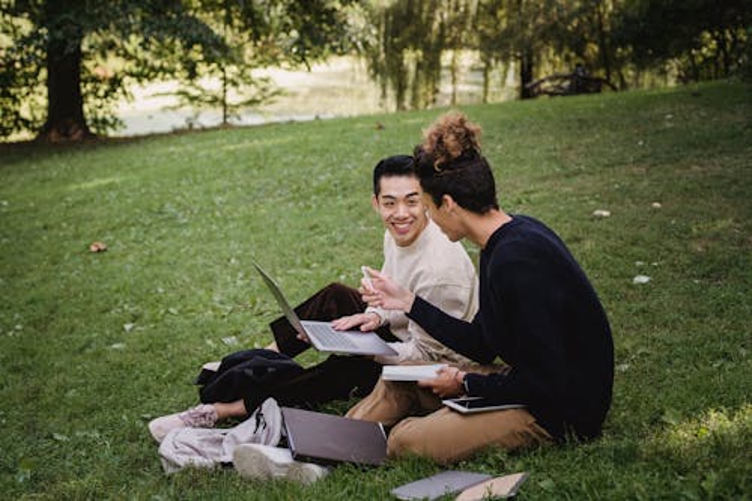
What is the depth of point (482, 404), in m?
3.570
